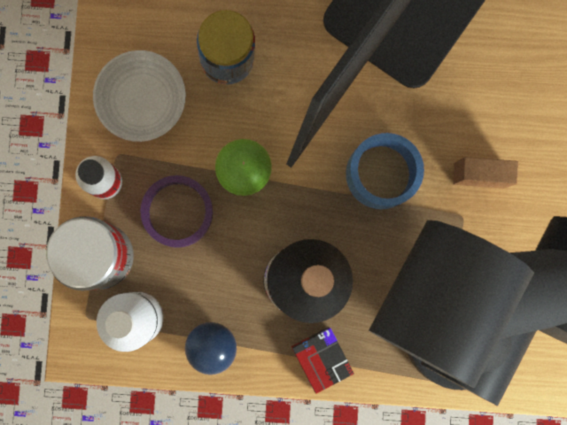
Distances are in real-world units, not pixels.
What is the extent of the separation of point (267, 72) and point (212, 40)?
128 millimetres

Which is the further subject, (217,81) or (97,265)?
(217,81)

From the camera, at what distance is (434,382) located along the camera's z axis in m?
1.06

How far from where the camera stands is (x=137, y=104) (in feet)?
3.60

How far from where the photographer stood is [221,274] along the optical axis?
3.566 ft

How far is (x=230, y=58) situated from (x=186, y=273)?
28.8 cm

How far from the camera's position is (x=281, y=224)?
43.18 inches

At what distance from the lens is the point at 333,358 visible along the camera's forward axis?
105.7 centimetres

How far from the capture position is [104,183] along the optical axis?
100.8 cm

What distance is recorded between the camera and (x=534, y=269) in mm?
752

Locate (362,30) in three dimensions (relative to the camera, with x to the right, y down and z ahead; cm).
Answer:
(6.2, -14.4, 64.9)

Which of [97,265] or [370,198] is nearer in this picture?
[97,265]

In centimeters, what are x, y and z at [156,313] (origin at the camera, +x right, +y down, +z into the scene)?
(-15.5, 12.4, 99.4)

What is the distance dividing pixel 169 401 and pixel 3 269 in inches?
19.61

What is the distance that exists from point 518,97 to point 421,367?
1.277ft

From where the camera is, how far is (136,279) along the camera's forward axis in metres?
1.08

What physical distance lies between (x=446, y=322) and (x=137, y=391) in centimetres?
136.4

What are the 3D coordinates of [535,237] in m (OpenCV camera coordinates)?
(0.338, 0.034, 1.116)

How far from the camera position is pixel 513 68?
1133 mm

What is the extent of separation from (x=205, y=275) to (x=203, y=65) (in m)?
0.28
